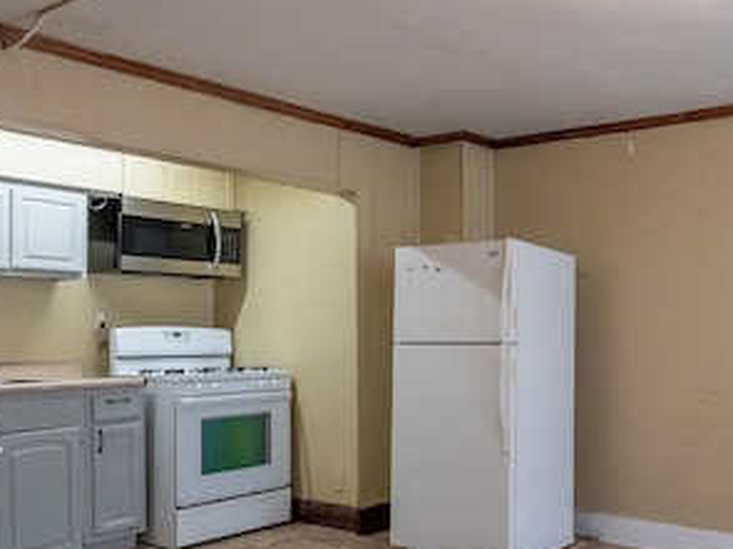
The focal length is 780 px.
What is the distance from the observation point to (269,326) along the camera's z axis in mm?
5360

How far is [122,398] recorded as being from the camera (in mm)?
4520

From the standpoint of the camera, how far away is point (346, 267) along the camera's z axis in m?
4.85

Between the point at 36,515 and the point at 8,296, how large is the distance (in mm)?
1306

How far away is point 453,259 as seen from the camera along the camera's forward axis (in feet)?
13.2

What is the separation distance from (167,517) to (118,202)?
1.86 m

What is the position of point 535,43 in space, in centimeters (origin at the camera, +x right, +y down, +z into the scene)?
(71, -96, 325)

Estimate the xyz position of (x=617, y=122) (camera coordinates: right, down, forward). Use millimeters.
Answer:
(1434, -863, 4342)

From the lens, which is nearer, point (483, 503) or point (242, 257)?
point (483, 503)

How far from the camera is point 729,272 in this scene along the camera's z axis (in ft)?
12.7

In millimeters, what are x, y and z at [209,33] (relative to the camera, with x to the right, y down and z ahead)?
(-601, -961, 3374)

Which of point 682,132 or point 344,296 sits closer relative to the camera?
point 682,132

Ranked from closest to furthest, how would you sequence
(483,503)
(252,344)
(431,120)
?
1. (483,503)
2. (431,120)
3. (252,344)

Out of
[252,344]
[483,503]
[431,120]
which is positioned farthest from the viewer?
[252,344]

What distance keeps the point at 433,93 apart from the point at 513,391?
1549 mm

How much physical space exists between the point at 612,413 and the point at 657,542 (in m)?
0.75

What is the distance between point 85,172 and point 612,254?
10.4ft

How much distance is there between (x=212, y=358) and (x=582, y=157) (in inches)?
110

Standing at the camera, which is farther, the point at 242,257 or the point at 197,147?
the point at 242,257

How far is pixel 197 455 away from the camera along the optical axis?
4.55 metres

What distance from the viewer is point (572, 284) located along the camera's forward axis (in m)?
4.28

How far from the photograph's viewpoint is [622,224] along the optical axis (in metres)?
4.34

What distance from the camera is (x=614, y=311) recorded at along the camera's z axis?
434 centimetres
